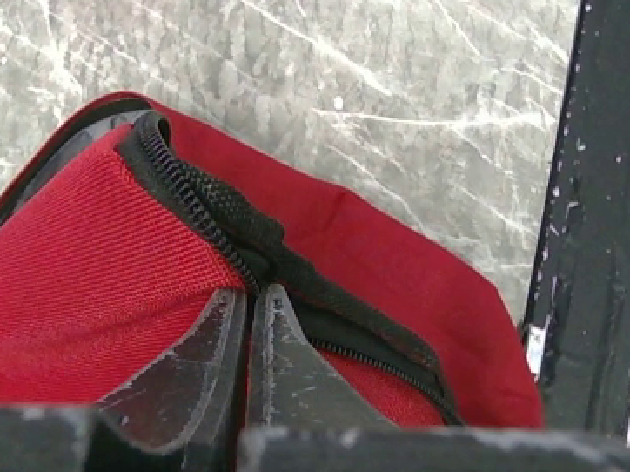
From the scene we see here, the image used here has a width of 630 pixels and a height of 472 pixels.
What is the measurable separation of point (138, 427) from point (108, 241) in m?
0.10

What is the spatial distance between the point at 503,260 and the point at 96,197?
0.29m

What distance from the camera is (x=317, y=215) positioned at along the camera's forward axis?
378 mm

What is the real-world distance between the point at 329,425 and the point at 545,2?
420 millimetres

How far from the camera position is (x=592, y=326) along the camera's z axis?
0.40 m

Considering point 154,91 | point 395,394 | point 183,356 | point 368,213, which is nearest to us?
point 183,356

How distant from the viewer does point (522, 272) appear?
40.4 centimetres

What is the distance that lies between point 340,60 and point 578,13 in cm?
15.4

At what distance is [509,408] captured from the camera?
32.2 cm

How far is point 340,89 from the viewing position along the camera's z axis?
429 millimetres

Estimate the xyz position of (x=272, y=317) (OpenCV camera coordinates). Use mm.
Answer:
(-7, 14, 118)

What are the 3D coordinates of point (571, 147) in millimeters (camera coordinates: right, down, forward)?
(154, -54, 415)

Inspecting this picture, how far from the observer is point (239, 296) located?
5.20 inches

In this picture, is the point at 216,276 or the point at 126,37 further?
the point at 126,37

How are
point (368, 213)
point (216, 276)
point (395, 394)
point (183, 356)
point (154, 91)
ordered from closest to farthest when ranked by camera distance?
point (183, 356) < point (216, 276) < point (395, 394) < point (368, 213) < point (154, 91)

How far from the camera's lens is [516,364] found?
33.3cm

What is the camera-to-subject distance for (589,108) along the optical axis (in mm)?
418

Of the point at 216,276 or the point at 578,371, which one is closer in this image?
the point at 216,276

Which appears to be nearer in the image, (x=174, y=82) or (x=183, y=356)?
(x=183, y=356)

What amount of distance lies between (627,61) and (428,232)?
162mm

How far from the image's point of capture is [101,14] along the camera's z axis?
44.7 centimetres

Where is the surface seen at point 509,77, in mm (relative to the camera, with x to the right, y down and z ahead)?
(120, -98, 425)

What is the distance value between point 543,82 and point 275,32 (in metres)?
0.17
